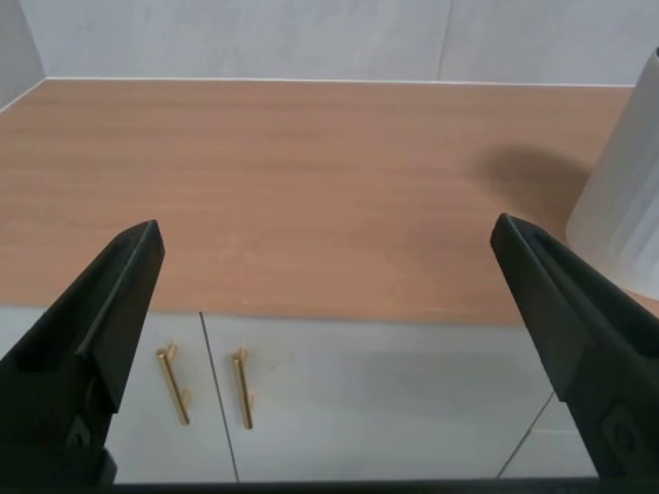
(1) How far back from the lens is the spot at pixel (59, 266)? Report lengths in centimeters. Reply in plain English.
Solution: Seen from the camera, the spot at pixel (59, 266) lies at a depth of 44.3 centimeters.
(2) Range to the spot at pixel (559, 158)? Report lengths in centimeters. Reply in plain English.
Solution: The distance between the lens and the spot at pixel (559, 158) is 68.3 centimeters.
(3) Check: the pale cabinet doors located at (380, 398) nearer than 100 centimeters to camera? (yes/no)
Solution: Yes
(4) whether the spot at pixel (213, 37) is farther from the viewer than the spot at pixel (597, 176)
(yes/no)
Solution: Yes
